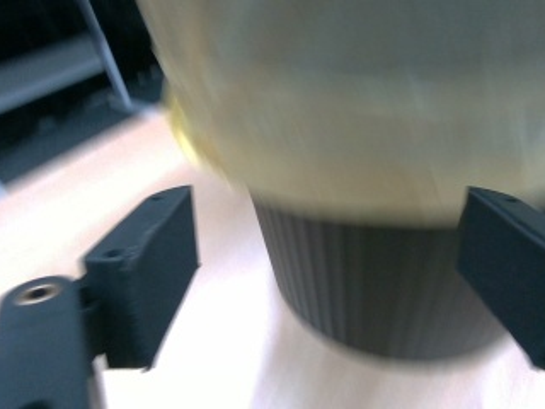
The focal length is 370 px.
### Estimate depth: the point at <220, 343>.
Looks like 24.6 cm.

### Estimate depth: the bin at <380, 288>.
Looks like 16.9 cm.

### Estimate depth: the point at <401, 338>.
Looks like 19.5 cm.

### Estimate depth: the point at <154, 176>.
Looks like 40.8 cm.

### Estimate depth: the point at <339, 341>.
Looks like 22.6 cm.

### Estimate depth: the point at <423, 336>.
Looks like 18.9 cm.

